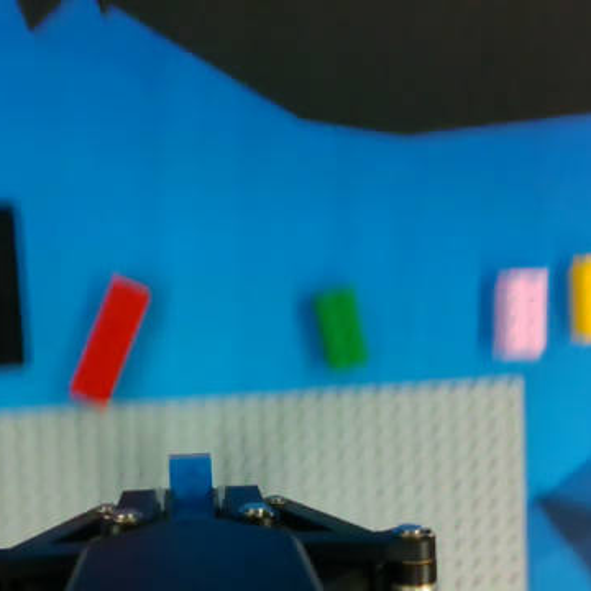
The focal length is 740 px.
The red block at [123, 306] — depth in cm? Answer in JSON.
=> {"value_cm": 29.0}
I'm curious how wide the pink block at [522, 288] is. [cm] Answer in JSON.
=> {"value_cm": 2.0}
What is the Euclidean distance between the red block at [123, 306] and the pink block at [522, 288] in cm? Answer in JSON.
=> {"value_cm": 16.2}
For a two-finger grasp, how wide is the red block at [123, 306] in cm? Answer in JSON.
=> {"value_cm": 1.7}
